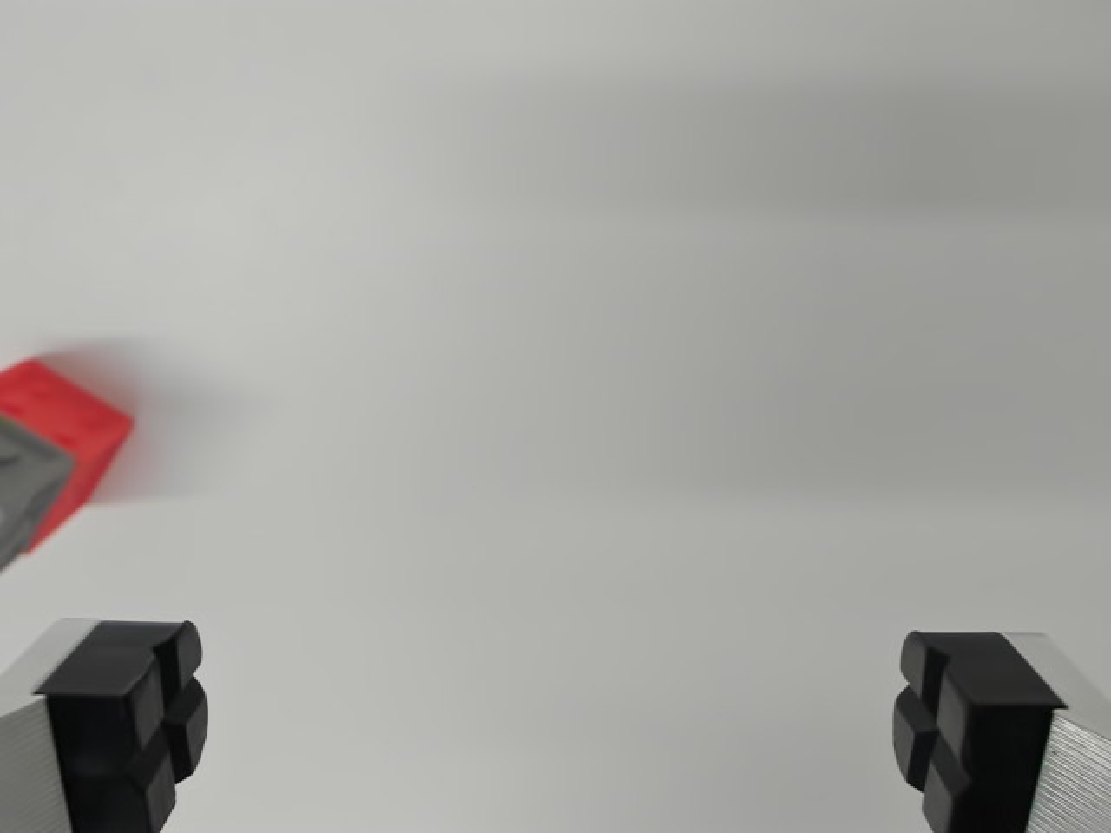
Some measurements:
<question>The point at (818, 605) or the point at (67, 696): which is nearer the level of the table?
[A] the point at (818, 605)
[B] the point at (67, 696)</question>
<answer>A</answer>
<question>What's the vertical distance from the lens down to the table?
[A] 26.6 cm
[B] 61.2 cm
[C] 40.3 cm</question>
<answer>C</answer>
